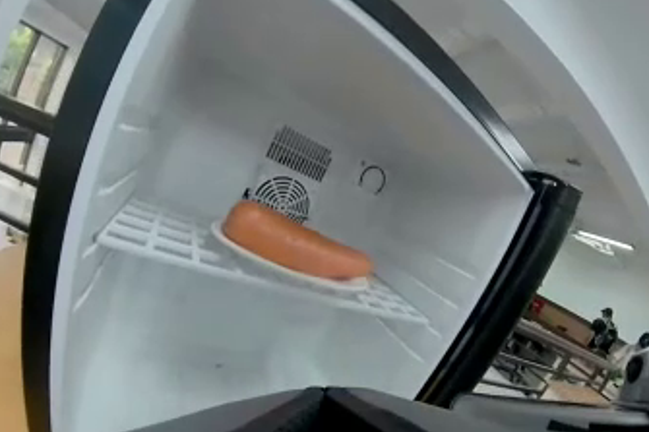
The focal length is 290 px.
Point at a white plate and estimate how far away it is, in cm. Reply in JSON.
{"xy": [312, 281], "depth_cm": 24.8}
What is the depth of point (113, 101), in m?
0.11
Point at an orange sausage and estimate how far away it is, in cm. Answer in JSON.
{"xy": [262, 231], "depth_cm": 23.1}
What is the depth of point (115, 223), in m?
0.19
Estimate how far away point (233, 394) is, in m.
0.34
